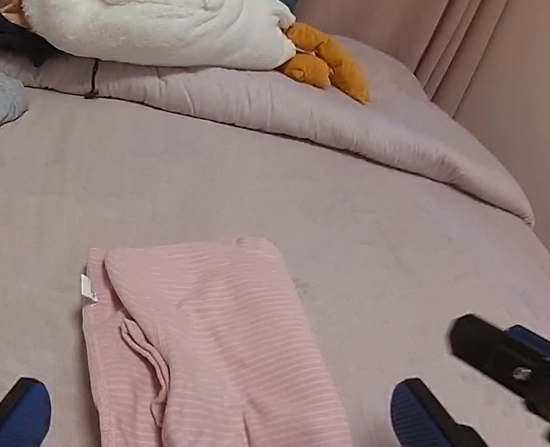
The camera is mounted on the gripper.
Q: Could you estimate how far point x=153, y=148 is from the camera, in centimetres?
A: 53.7
Q: Which is nearer in depth, point x=324, y=177 or point x=521, y=40?
A: point x=324, y=177
Q: Q: distance between point x=290, y=128 and point x=521, y=40, in centimetres?
A: 136.1
Q: Find which of point x=499, y=173 and point x=522, y=58 lies farther from the camera.
A: point x=522, y=58
Q: distance from camera to point x=544, y=124, in centimetres?
A: 129.0
Q: Checking: how far is point x=290, y=128 from my camera right now, in centimetres?
A: 69.5
